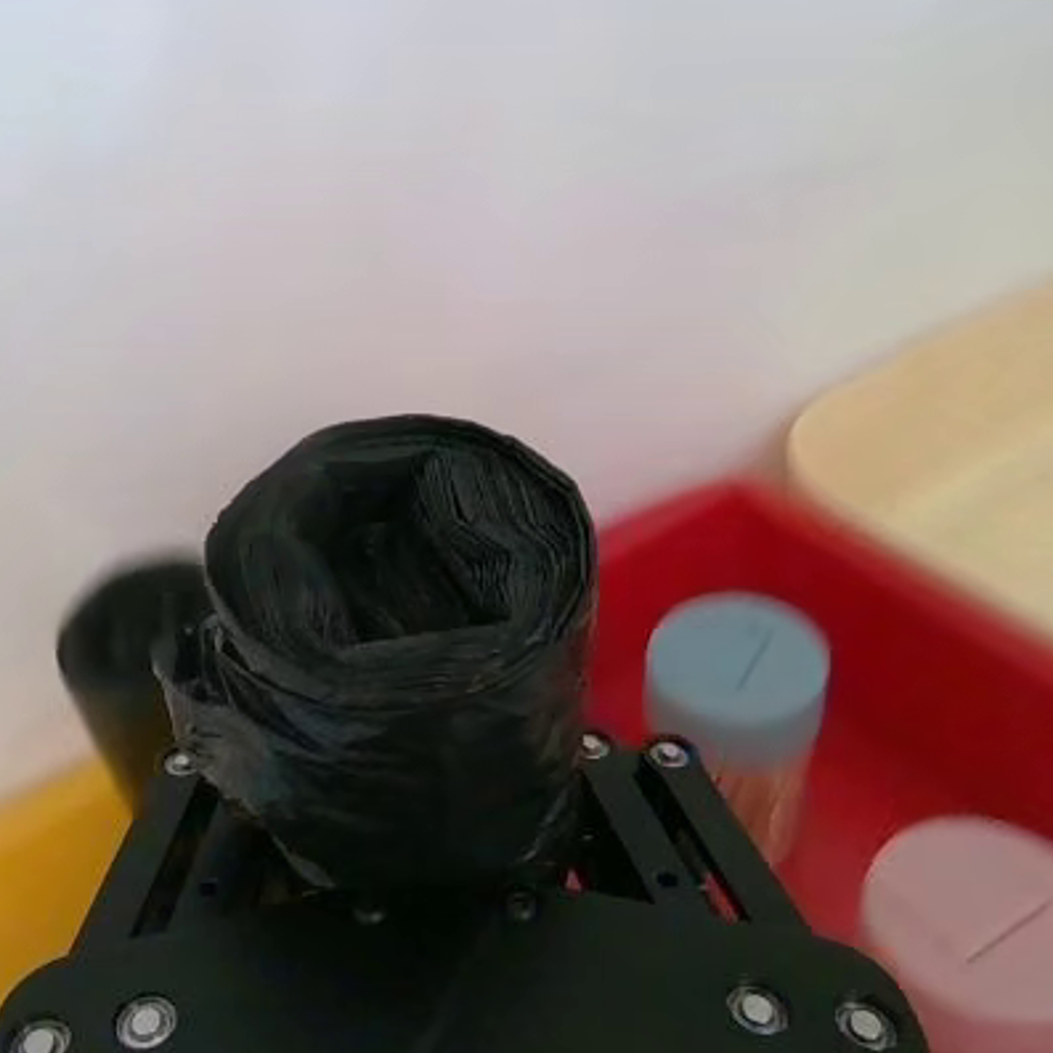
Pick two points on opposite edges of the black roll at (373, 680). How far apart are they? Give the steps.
Physical size: about 5.6 cm
Endpoints: (355, 884), (398, 416)
Size in the image = sqrt((398 - 355)^2 + (884 - 416)^2) = 470 px
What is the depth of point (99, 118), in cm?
23.7
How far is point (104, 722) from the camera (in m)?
0.218
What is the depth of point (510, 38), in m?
0.283
